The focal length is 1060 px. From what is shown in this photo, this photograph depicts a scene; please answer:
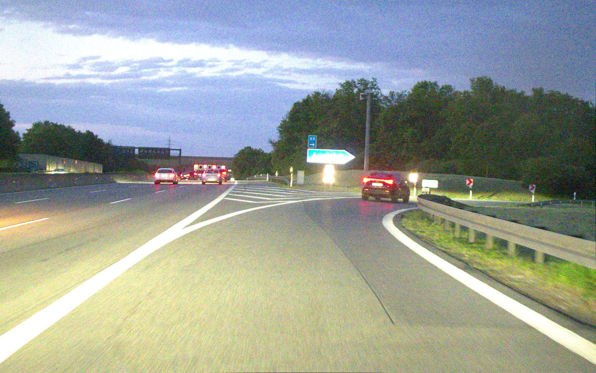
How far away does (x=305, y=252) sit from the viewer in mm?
18132

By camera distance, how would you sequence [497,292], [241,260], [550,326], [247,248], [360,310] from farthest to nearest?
[247,248] → [241,260] → [497,292] → [360,310] → [550,326]

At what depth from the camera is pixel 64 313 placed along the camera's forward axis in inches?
417

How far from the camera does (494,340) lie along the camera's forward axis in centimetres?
935

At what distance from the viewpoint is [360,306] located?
11373mm

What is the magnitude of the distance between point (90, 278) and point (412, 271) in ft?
15.2

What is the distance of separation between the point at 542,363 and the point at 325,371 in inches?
69.9

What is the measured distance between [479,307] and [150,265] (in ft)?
18.8

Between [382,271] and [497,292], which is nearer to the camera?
[497,292]

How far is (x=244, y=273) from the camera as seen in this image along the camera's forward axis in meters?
14.7

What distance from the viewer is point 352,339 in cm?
916

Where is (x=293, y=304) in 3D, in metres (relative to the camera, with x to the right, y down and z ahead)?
(-0.02, 1.31, 11.50)

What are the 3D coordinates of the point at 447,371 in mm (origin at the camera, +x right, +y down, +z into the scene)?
(1124, 1391, 7904)

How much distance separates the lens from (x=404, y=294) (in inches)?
491

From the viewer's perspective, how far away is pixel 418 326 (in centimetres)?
1007

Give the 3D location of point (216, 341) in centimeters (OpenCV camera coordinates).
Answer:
(-68, 134, 906)

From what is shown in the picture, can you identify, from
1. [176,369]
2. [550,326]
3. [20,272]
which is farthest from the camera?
[20,272]

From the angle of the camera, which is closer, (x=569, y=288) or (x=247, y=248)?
(x=569, y=288)

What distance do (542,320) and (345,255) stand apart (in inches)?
292

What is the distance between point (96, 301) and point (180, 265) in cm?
419

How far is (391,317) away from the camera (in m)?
10.6

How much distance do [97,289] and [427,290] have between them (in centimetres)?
399

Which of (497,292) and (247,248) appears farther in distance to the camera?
(247,248)
